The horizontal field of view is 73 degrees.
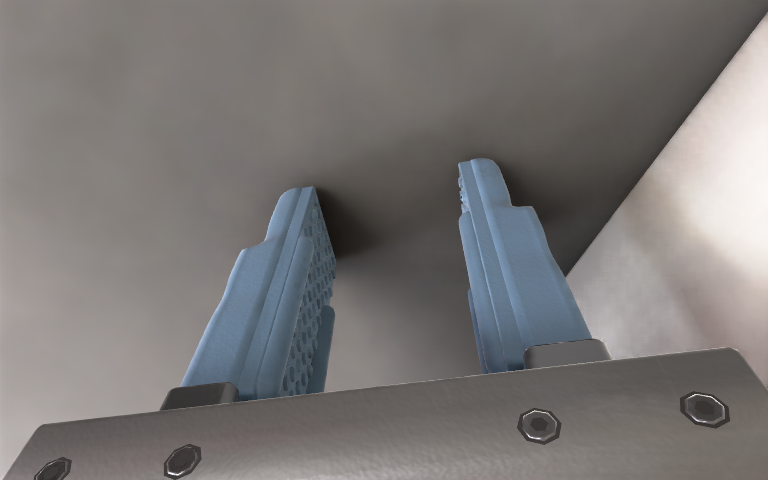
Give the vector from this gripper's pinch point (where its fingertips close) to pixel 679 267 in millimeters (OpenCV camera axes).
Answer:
(64, 13, -37)

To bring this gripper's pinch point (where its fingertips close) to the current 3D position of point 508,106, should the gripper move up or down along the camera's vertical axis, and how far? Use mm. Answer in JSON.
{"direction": "up", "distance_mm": 28}

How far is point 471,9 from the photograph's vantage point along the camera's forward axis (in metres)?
0.125

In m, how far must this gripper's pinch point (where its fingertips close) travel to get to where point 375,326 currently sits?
0.045

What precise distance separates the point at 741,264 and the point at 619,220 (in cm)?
4.4

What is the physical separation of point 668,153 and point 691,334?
0.052 meters

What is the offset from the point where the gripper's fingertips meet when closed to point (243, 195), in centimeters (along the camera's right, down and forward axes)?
(-4.5, -0.6, 0.0)

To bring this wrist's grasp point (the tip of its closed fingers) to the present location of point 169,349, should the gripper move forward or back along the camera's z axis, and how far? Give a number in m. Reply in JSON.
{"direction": "forward", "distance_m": 0.034}

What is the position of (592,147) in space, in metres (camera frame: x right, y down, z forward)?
(0.057, -0.025, 0.142)

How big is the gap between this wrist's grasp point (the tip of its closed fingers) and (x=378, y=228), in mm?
7

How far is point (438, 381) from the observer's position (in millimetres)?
67

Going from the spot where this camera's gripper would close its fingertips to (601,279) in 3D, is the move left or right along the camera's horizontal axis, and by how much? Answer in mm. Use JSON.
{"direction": "right", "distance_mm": 57}

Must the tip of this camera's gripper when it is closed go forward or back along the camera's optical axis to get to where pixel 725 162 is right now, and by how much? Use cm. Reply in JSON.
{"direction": "back", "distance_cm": 3.9}

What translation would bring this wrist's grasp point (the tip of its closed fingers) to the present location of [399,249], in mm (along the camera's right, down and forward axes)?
(2, 10, 8)

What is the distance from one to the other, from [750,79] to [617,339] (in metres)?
0.067

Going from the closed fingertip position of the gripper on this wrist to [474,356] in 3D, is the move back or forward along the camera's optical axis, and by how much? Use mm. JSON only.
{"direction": "forward", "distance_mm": 30}

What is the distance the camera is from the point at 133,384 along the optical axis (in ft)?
0.648

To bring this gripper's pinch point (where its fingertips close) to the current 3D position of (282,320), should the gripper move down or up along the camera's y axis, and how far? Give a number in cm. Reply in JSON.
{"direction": "down", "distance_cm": 2.3}

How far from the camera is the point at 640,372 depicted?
0.062 meters

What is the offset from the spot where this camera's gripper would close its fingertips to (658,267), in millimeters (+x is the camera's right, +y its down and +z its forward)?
(62, 14, -31)
